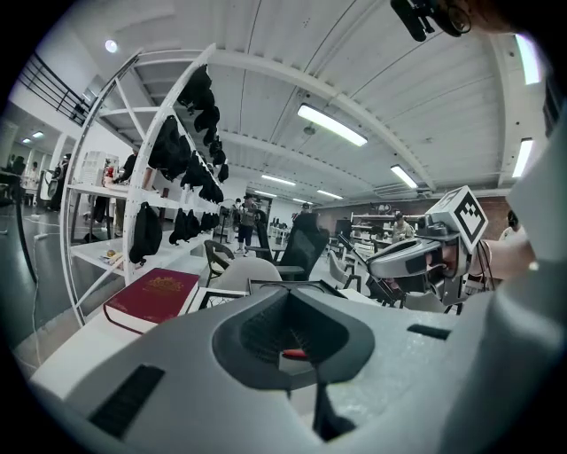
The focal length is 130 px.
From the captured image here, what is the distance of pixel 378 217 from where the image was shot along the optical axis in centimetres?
395.8

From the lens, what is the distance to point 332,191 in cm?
470.2

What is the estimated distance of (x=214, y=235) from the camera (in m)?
4.623

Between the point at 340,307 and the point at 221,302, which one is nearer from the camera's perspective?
the point at 340,307

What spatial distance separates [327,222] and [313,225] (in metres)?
4.172

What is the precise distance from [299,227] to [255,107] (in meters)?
2.204

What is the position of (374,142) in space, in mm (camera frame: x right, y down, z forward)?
(1731, -1603, 2086)

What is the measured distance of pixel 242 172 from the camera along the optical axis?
4.458m

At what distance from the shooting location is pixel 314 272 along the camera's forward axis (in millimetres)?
2911

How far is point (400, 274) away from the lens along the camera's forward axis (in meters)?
0.136

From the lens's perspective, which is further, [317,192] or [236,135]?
[317,192]

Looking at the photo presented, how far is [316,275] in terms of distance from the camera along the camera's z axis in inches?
109.43

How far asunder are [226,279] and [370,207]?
197.12 inches

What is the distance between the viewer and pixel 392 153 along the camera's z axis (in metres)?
2.201

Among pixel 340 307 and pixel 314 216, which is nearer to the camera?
pixel 340 307

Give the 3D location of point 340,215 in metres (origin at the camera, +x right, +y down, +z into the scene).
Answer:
(2.076, -0.350, 4.825)

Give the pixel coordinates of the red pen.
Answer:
(295, 354)

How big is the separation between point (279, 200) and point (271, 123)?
279.5 cm
